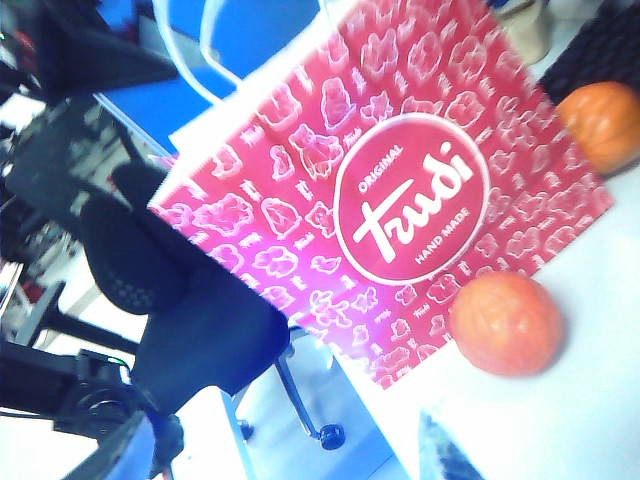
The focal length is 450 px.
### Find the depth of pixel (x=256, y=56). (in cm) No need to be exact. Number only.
60

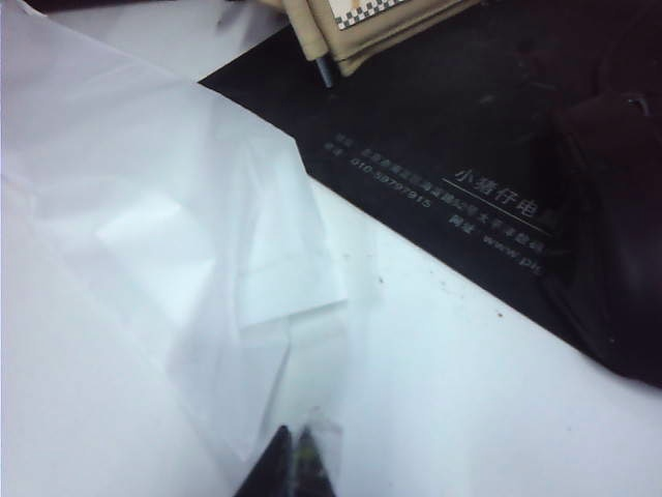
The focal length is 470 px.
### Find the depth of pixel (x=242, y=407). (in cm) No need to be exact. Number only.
16

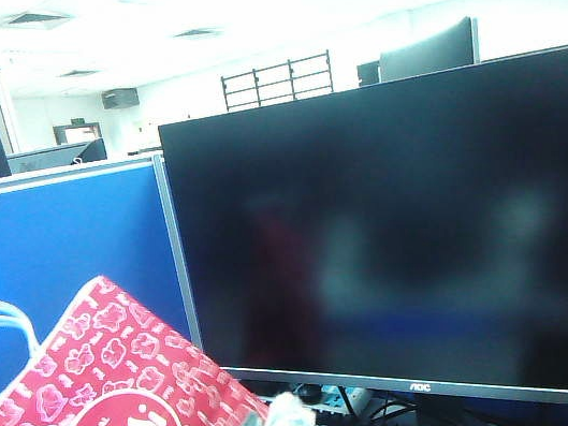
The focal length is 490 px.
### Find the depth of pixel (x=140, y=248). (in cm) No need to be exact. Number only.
93

